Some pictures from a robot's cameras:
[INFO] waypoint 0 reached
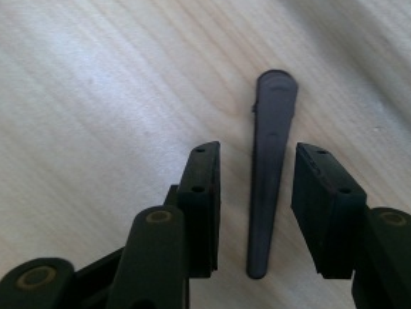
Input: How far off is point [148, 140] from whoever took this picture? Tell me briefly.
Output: It's 4.6 inches away.
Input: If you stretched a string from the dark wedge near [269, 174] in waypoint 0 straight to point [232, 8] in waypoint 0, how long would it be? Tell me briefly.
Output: About 2.2 inches apart.
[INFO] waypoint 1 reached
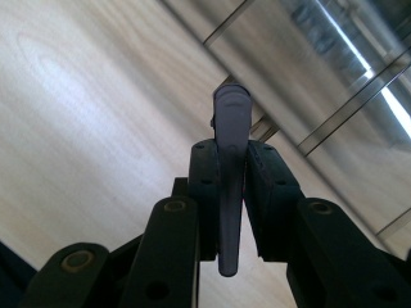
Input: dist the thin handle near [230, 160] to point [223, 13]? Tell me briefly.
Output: I'd say 5.9 inches.
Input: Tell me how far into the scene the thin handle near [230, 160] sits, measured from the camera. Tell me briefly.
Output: Maybe 3.8 inches.
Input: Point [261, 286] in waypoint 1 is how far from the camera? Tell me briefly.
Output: It's roughly 9.6 inches from the lens.
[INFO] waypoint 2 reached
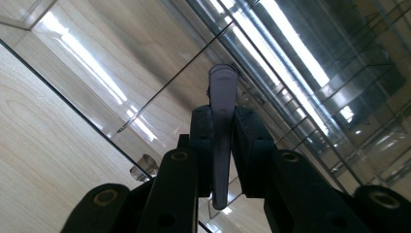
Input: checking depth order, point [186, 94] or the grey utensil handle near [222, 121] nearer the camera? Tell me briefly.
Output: Looks like the grey utensil handle near [222, 121].
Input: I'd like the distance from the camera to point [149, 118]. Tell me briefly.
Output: Approximately 7.6 inches.
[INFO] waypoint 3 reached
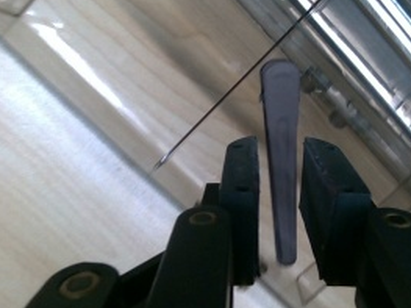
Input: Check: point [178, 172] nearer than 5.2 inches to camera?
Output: no
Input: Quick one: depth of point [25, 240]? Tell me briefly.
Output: Approximately 8.6 inches.
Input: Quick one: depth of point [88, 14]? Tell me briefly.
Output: Point [88, 14] sits about 7.7 inches away.
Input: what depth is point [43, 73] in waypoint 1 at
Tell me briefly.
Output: Looks like 8.2 inches.
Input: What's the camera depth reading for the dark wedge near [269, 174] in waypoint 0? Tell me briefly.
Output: The depth is 4.1 inches.
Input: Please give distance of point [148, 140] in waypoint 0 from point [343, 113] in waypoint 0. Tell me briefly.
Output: About 2.8 inches.
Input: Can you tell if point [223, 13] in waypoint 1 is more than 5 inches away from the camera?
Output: yes
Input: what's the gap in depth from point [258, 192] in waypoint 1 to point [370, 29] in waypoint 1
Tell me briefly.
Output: It's 4.8 inches farther away.
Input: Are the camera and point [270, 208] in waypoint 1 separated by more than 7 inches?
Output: no
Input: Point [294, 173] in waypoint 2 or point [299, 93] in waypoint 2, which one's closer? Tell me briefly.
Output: Point [294, 173] in waypoint 2, it seems.
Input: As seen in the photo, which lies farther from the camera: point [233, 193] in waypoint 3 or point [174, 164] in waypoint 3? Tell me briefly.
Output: It would be point [174, 164] in waypoint 3.
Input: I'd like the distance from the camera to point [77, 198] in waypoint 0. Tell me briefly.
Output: Close to 4.9 inches.
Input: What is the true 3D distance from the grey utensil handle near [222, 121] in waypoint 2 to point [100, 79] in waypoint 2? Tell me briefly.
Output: Close to 5.5 inches.
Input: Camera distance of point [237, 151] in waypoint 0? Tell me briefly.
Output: Estimated at 4.5 inches.
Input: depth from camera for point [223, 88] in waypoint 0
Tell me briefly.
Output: Maybe 4.3 inches.
